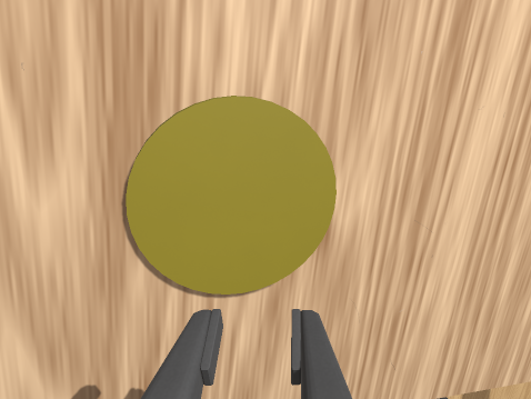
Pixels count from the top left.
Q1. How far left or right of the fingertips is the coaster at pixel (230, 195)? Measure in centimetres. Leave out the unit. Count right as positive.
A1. -2

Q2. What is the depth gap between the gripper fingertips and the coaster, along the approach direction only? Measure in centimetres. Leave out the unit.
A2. 8

